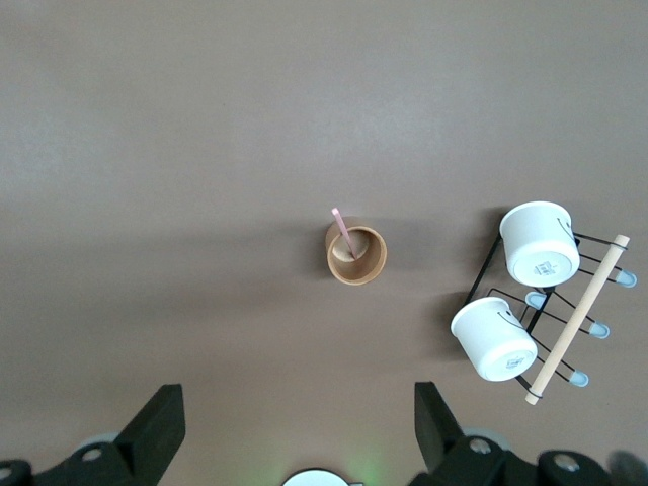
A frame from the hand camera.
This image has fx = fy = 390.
TCP aim correction toward the chopstick at <342, 229>: Right by 1.5 inches, up by 1.4 inches.
fingertips to the chopstick at <342, 229> along approach axis: 15.7 inches.
